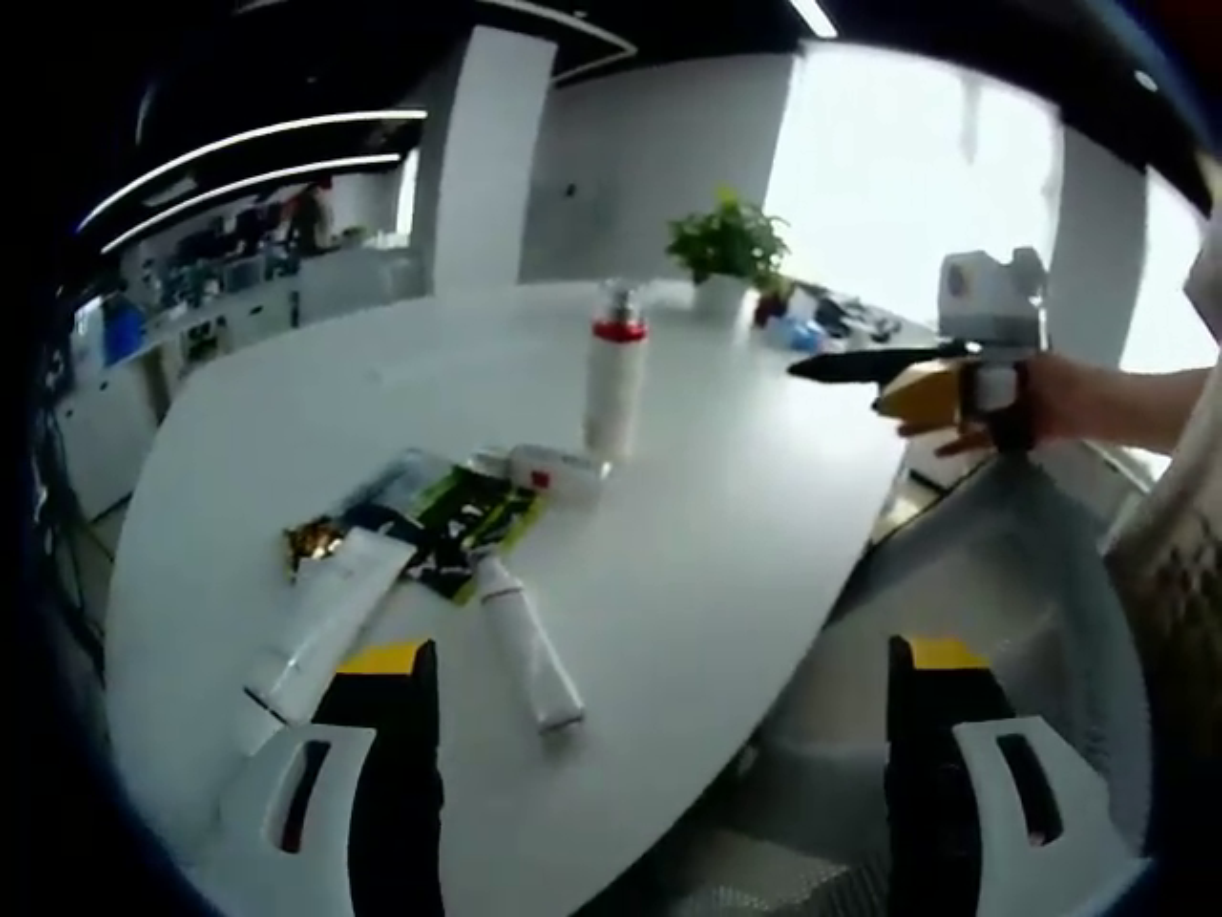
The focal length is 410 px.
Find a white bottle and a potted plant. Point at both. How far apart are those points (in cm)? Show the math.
White bottle: at (617, 348), depth ≈ 31.1 cm
Potted plant: at (732, 249), depth ≈ 91.9 cm
Difference across the image ≈ 53.0 cm
Depth difference = 91.9 − 31.1 = 60.8 cm
Straight-line distance = √(difference across the image² + depth difference²) = √(53.0² + 60.8²) = 80.7 cm
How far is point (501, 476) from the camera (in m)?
0.32
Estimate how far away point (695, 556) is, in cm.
29.3
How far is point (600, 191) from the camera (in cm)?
255.7
